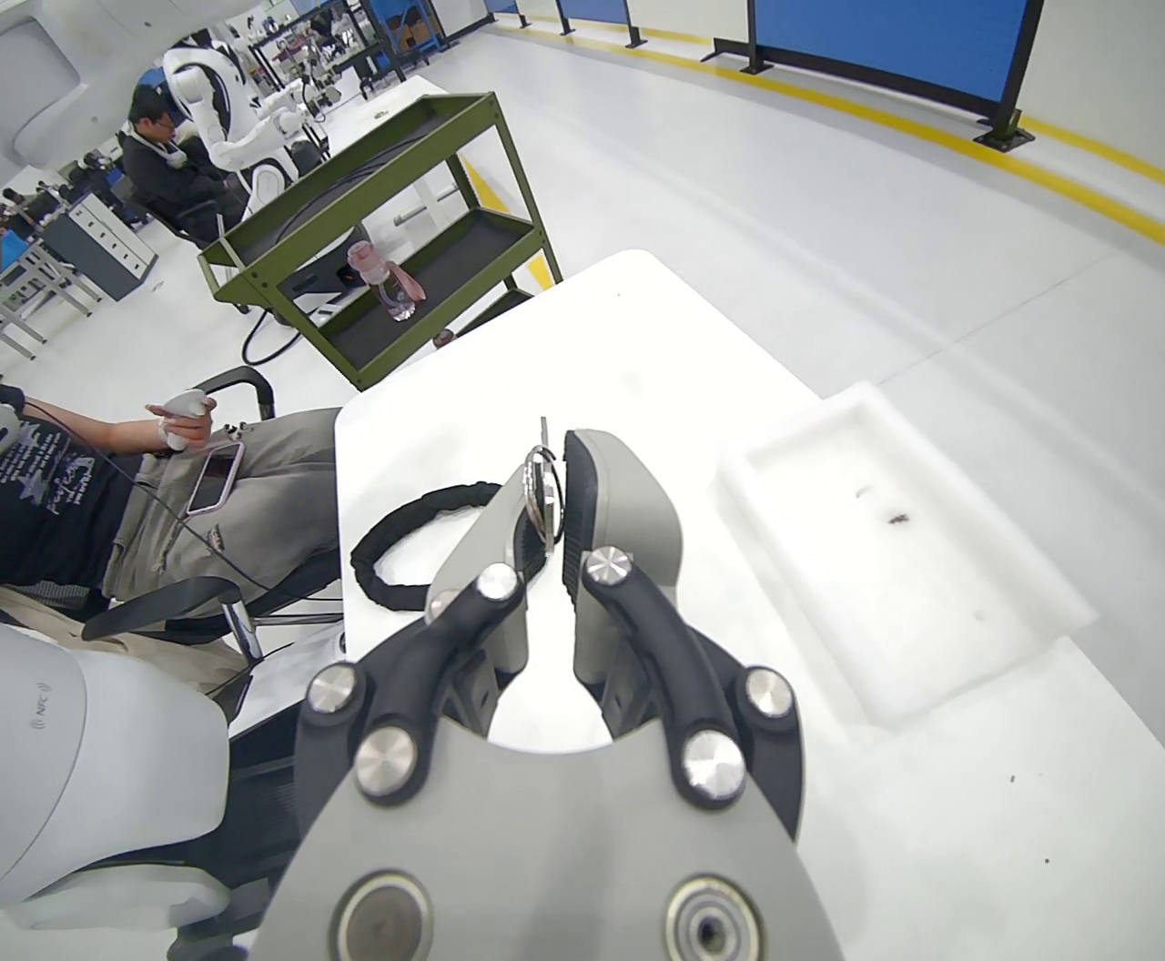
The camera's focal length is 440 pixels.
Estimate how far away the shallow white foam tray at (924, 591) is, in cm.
34.8
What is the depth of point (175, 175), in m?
2.122
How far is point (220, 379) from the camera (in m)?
0.927
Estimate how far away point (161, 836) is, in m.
0.349
